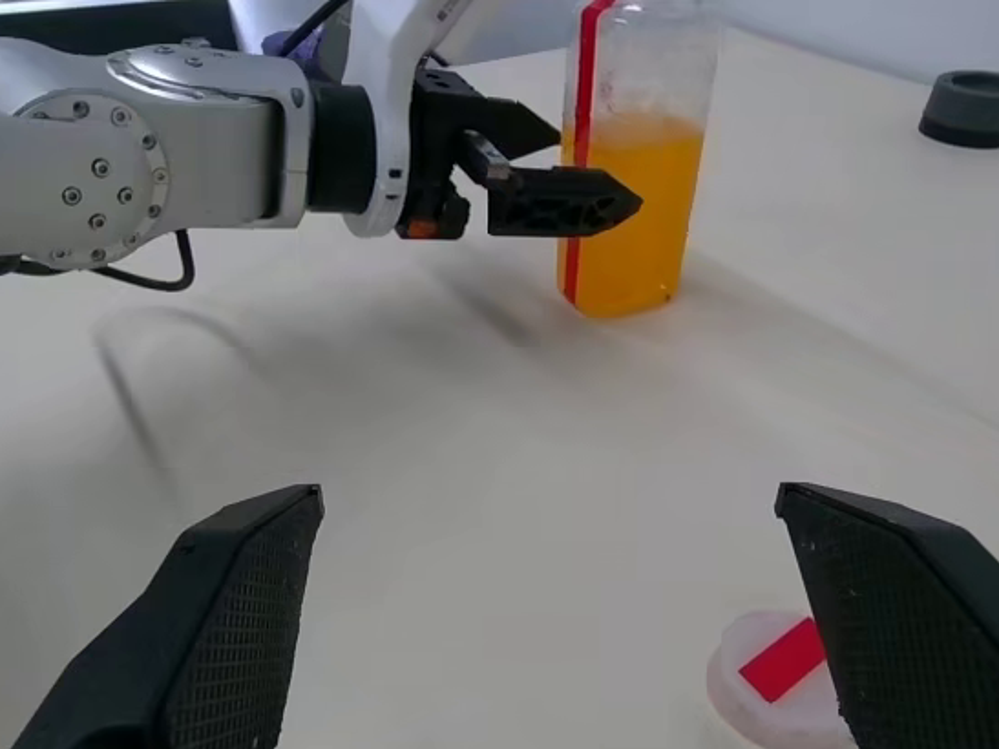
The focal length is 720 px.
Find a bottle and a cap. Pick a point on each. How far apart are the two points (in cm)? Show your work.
Bottle: at (643, 55), depth ≈ 27.3 cm
Cap: at (976, 110), depth ≈ 47.7 cm
Gap across the image ≈ 28.0 cm
Depth gap = 47.7 - 27.3 = 20.4 cm
Distance = sqrt(gap across the image^2 + depth gap^2) = sqrt(28.0^2 + 20.4^2) = 34.6 cm
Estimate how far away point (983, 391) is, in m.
0.292
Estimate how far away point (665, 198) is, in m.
0.312
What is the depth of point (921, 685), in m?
0.071
